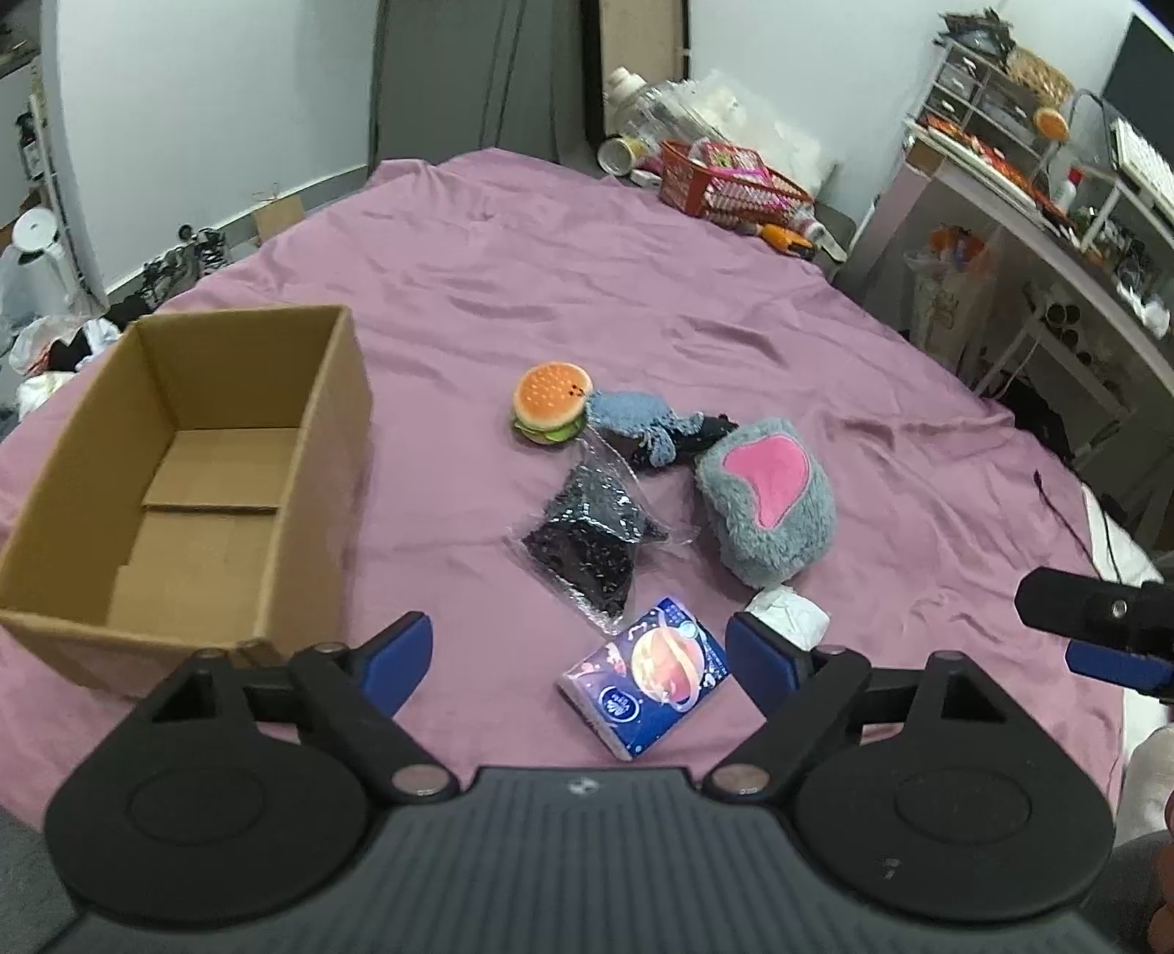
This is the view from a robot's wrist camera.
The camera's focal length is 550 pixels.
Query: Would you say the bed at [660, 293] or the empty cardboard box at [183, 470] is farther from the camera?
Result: The bed.
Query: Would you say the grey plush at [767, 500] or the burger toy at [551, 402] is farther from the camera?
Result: The burger toy.
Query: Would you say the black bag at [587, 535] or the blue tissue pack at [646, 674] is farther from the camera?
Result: The black bag.
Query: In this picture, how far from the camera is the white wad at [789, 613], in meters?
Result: Roughly 0.261 meters.
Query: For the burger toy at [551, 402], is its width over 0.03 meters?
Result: Yes.
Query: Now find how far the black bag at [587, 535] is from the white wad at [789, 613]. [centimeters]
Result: Roughly 11.2 centimeters.
